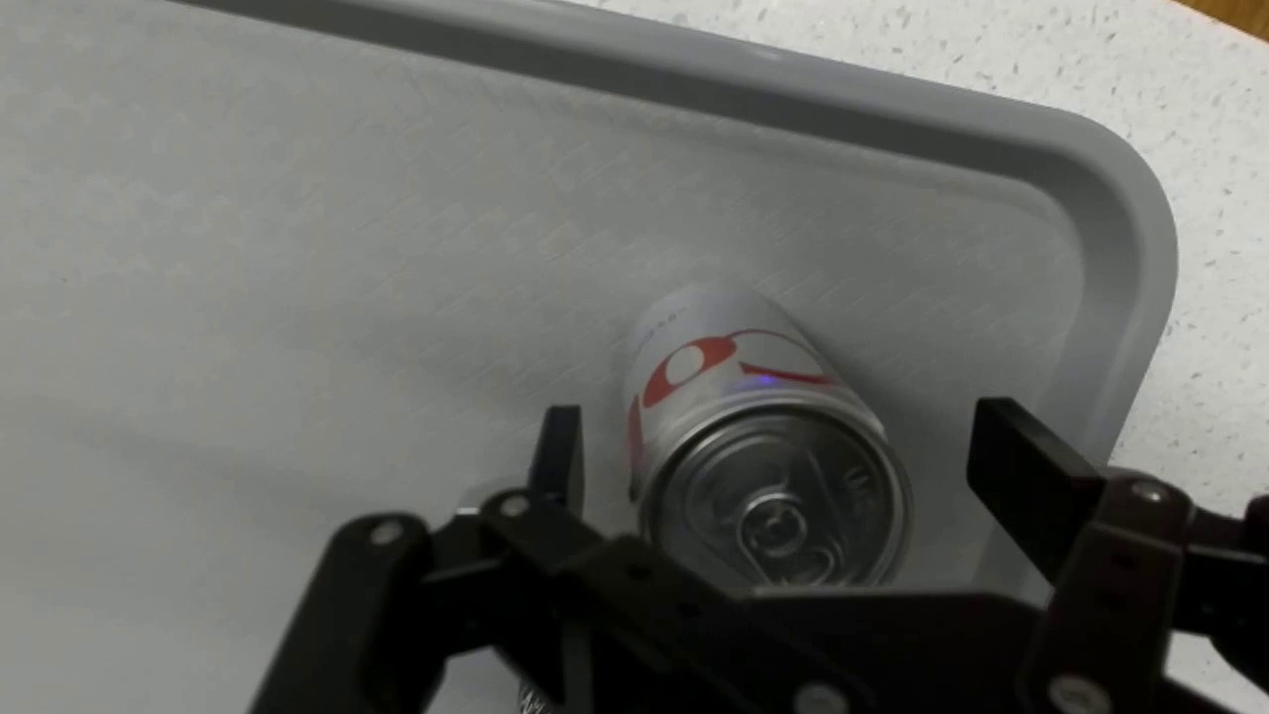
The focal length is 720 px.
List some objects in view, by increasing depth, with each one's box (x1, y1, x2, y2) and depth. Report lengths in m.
- white soda can: [624, 284, 910, 590], 0.139 m
- gray plastic tray: [0, 0, 1176, 712], 0.227 m

